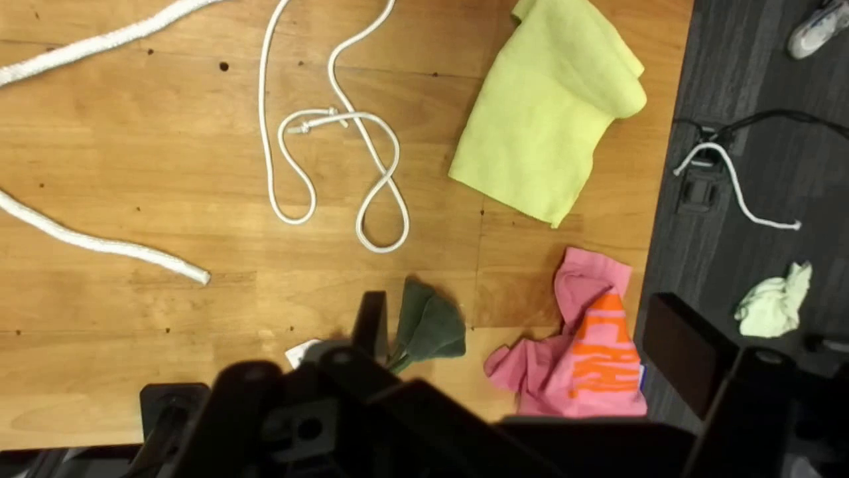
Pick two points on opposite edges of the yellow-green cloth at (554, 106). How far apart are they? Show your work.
Physical size ≈ 15.7 cm
Edge pixels: (487, 73), (605, 131)
Size in pixels = √((605 − 487)² + (131 − 73)²) = 131 px
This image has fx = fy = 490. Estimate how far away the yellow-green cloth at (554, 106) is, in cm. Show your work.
Distance = focal length × physical size ÷ size in pixels = 490 × 15.7 ÷ 131 = 58.7 cm
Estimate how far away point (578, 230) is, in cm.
61.5
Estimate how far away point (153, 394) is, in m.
0.57
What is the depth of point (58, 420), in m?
0.57
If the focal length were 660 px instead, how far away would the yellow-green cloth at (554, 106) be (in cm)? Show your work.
Distance = focal length × physical size ÷ size in pixels = 660 × 15.7 ÷ 131 = 79.1 cm
